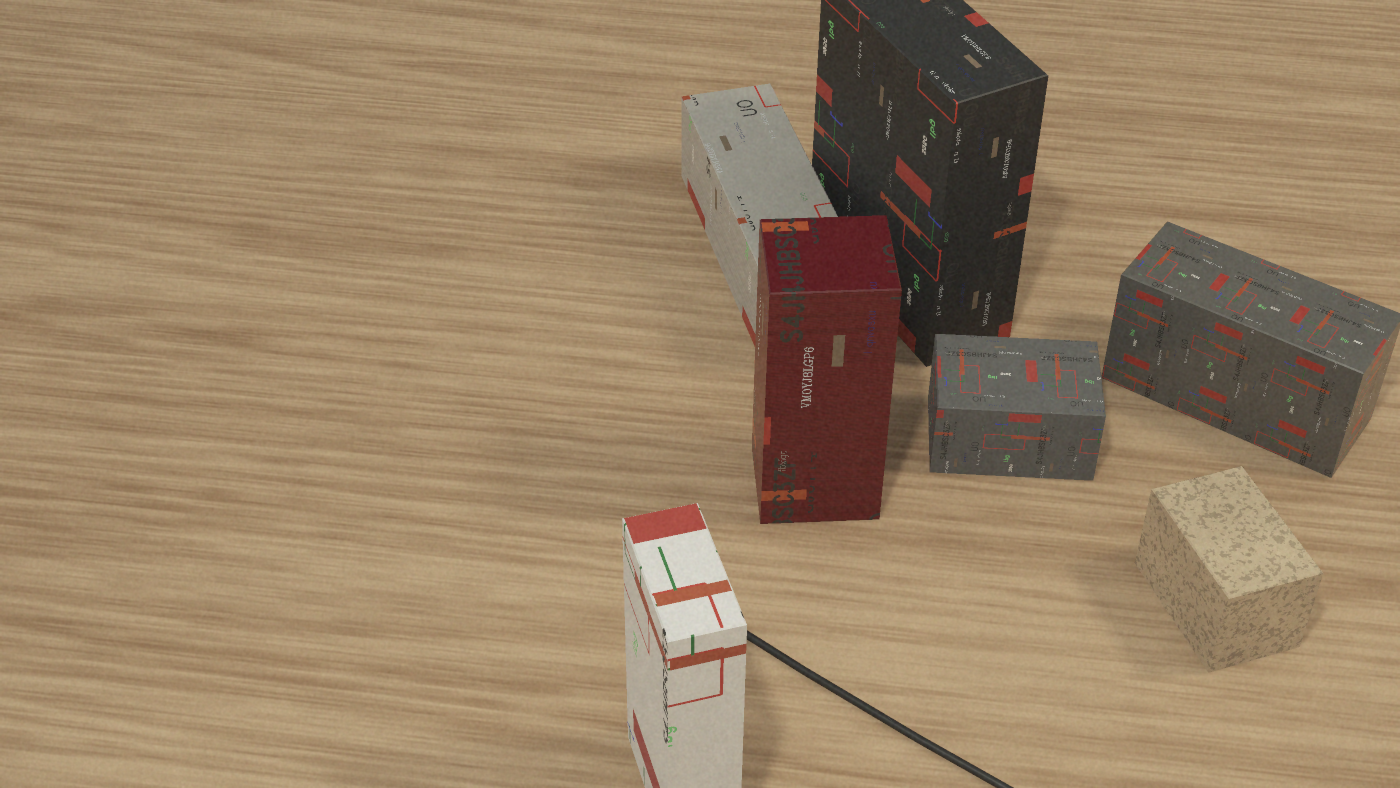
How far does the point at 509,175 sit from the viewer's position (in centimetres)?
148.0

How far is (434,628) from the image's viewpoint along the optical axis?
1.17 m

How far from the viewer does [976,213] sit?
4.131 ft

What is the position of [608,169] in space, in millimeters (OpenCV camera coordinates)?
(-67, -164, 1486)

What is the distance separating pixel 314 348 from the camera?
1.34 m

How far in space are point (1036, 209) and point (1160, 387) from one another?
0.685 feet

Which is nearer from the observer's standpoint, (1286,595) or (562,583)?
(1286,595)

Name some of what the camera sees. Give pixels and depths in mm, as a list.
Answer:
- box (682, 653): 944 mm

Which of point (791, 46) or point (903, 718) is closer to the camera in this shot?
point (903, 718)

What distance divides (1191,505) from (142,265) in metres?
0.72

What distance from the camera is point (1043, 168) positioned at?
4.891 feet

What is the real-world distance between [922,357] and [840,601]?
21.6cm

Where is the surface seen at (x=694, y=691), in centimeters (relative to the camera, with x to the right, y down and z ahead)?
(-0.3, 14.1, 96.5)

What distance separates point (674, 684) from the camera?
95.7 cm

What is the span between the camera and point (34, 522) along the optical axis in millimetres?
1224

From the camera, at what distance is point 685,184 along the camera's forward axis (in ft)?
4.83

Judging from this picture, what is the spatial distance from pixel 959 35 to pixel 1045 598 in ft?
1.13

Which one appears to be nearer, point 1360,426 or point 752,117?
point 1360,426
